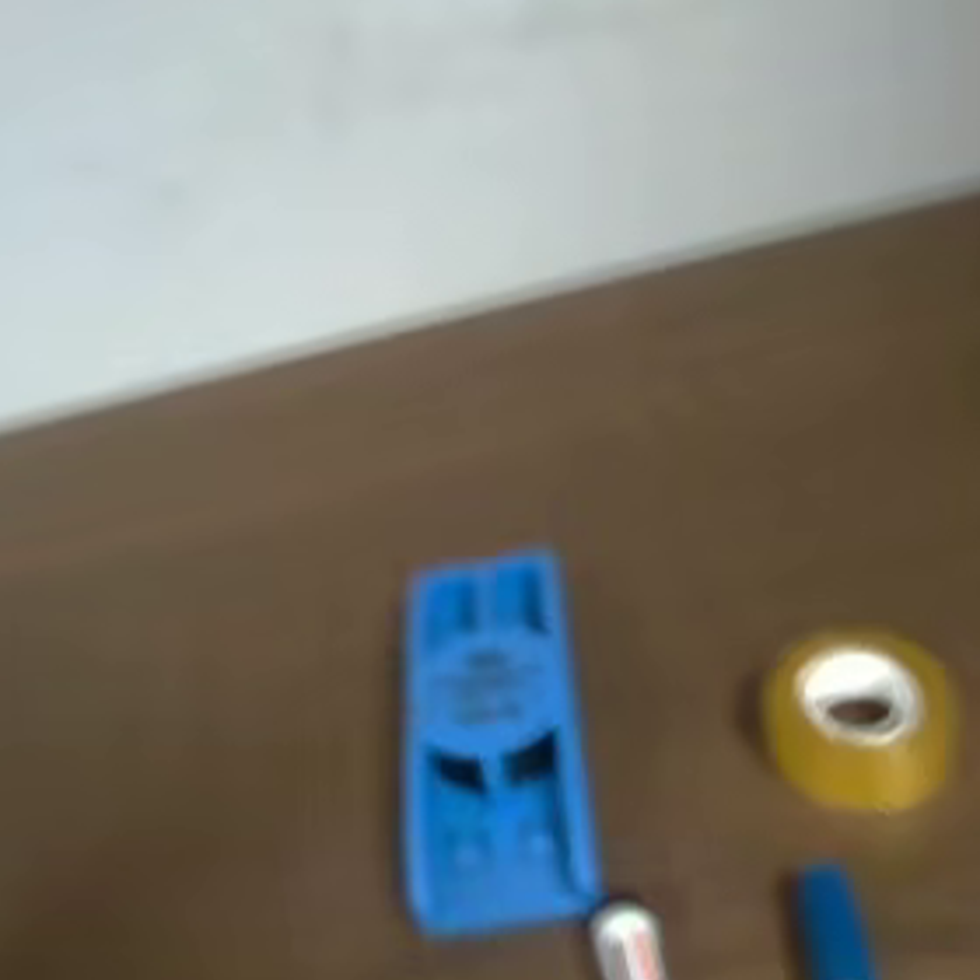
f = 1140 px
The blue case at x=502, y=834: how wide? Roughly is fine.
54 millimetres.
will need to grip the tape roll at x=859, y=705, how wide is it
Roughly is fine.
55 millimetres.
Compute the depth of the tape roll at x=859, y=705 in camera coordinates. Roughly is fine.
354 millimetres.
